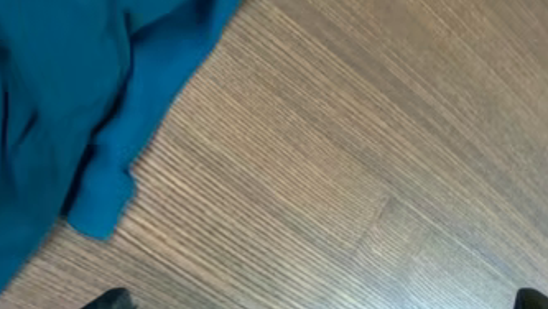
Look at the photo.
What distance separates pixel (288, 33) from the camera? About 27.9 centimeters.
How far does the camera sit from pixel (339, 153)? About 29.2 centimeters.
Of pixel (120, 206) and pixel (290, 41), which lies nearer to the camera? Pixel (120, 206).
Depth estimate for pixel (362, 142), please. About 29.8 centimeters.
Which has more distance from the camera: pixel (51, 252) or pixel (349, 138)? Pixel (349, 138).
